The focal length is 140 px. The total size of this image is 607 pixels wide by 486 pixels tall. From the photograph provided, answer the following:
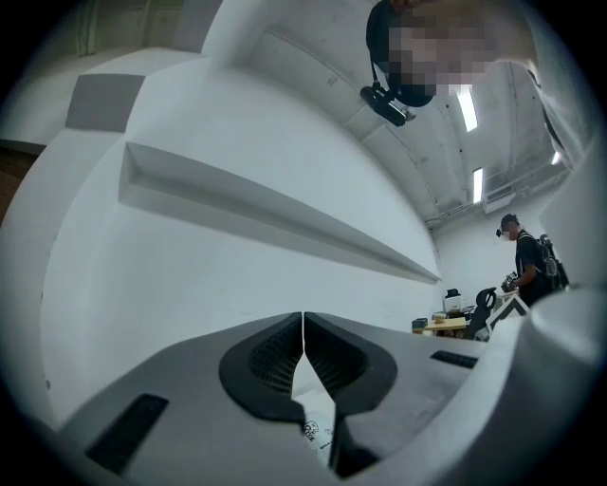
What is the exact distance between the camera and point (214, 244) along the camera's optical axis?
0.477m

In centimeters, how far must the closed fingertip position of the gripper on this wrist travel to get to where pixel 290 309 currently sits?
51.8

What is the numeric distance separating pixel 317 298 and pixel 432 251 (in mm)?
3882

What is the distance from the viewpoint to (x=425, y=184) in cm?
228.8

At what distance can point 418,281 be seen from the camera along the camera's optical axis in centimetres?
187.1

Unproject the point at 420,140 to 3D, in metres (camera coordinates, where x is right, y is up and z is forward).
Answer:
(2.001, 1.740, 1.689)

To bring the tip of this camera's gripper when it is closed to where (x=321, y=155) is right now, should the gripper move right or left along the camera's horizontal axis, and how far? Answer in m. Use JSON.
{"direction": "right", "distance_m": 0.116}

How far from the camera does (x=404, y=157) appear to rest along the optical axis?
184.1 cm

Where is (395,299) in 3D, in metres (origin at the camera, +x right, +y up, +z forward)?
(0.886, -0.538, 1.176)

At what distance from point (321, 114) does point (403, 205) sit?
1762mm

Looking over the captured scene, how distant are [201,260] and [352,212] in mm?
785

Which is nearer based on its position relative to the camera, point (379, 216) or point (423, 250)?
point (379, 216)

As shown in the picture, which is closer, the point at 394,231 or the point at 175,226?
the point at 175,226

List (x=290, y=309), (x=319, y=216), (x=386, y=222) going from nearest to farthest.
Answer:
(x=290, y=309)
(x=319, y=216)
(x=386, y=222)

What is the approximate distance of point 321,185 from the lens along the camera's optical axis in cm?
71.5

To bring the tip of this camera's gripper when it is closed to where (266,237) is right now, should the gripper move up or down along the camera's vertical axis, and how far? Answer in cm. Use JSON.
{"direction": "up", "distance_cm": 7.6}

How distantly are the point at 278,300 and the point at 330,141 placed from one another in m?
1.224

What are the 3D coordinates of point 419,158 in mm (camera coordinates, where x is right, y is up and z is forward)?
(2211, 1581, 2016)

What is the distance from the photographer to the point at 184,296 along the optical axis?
1.208 feet

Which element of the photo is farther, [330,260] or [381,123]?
[381,123]

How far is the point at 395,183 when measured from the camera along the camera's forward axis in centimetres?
216.6

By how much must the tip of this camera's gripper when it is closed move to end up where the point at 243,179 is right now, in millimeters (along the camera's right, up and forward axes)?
(-215, 277, 354)

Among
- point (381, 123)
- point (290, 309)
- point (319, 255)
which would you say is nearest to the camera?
point (290, 309)

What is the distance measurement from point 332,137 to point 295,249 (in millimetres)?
1130

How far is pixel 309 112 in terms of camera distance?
1.072 m

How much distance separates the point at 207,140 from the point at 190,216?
0.290 meters

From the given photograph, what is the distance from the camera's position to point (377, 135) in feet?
5.262
